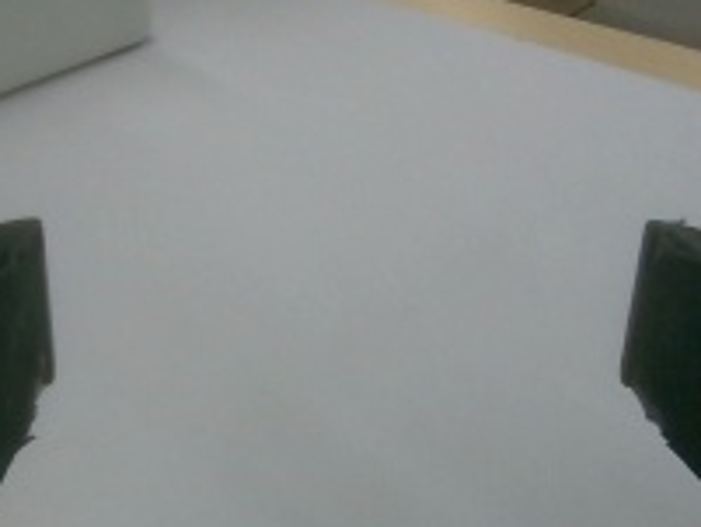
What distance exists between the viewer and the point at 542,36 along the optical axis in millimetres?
489

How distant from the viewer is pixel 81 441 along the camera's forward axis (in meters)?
0.22

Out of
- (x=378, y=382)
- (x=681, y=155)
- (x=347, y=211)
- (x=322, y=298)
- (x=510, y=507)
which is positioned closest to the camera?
(x=510, y=507)

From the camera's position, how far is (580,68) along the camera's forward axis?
0.41 meters

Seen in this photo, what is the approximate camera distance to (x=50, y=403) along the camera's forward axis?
0.758 ft

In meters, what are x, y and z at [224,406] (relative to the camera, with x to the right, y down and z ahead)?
(-0.039, 0.044, 0.232)

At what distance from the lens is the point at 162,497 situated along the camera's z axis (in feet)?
0.68

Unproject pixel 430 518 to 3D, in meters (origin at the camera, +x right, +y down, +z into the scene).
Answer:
(0.020, 0.067, 0.207)

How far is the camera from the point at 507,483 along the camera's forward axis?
0.22 m

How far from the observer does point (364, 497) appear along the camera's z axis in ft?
0.69

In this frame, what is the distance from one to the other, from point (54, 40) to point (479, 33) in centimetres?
24.4

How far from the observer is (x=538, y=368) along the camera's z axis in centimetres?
24.9

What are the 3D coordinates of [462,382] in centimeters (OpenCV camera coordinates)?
(3.4, 3.6, 24.4)

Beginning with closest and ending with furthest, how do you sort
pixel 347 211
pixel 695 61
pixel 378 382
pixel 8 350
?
pixel 8 350
pixel 378 382
pixel 347 211
pixel 695 61

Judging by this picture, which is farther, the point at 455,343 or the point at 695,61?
the point at 695,61

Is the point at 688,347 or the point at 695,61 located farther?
the point at 695,61

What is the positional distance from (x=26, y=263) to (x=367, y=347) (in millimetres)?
178

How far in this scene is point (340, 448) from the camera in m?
0.22

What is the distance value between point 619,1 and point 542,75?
2.10 metres

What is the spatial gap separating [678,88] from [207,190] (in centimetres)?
24.3

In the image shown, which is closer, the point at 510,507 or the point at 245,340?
the point at 510,507

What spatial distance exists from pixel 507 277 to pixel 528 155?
0.09 m

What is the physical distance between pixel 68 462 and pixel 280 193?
0.14 meters
